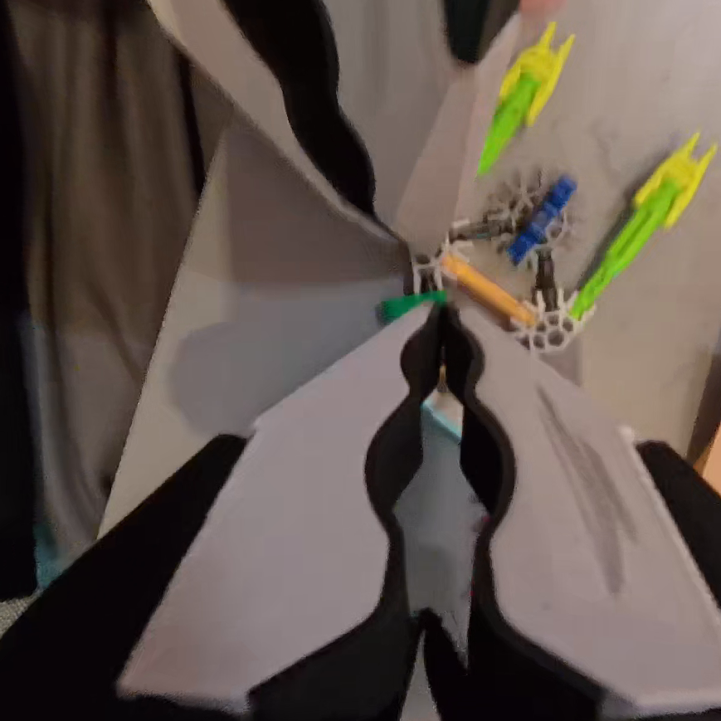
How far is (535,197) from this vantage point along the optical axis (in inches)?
5.85

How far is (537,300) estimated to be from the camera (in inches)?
5.92

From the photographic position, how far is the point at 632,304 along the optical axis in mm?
150

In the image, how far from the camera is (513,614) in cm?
6.9

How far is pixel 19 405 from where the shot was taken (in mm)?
230
